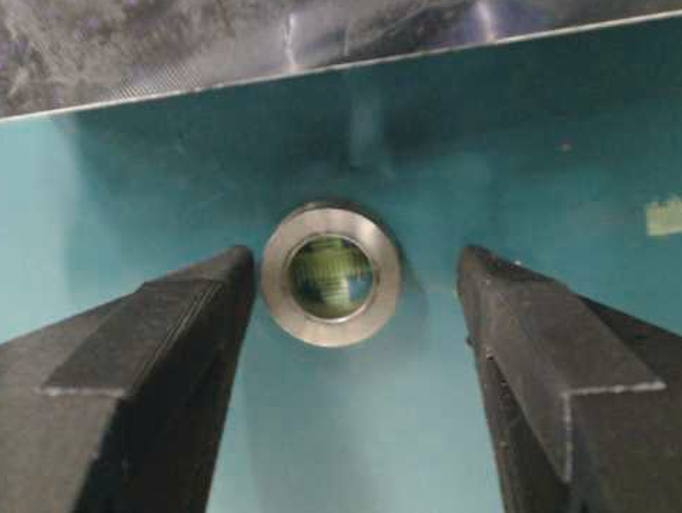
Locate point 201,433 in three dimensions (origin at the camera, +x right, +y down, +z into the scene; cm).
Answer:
(-2.0, 2.5, 13.2)

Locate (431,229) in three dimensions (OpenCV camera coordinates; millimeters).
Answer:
(17, -5, 169)

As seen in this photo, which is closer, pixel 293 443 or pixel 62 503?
pixel 62 503

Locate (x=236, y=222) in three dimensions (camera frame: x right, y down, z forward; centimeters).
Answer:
(-1.9, -0.6, 17.0)

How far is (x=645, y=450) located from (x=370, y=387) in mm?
99

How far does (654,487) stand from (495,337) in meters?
0.056

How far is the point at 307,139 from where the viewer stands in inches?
6.55

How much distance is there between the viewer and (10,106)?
14.2cm

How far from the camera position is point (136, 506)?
10.3 cm

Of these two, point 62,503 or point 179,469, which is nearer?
point 62,503

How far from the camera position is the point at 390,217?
0.555 ft

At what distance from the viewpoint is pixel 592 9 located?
136 mm

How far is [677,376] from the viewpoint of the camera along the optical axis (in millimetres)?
93

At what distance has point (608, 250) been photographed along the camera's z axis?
0.169 meters

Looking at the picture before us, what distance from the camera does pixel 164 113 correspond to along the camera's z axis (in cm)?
16.6

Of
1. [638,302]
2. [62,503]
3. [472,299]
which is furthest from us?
[638,302]

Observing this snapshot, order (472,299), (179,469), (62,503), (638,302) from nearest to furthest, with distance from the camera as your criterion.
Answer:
(62,503)
(179,469)
(472,299)
(638,302)

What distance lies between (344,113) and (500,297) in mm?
53

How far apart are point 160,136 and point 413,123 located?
45mm

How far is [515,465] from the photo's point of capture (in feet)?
0.415

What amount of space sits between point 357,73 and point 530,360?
7.1 cm

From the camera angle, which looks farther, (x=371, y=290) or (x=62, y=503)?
(x=371, y=290)

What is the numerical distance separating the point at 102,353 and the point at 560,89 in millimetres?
97
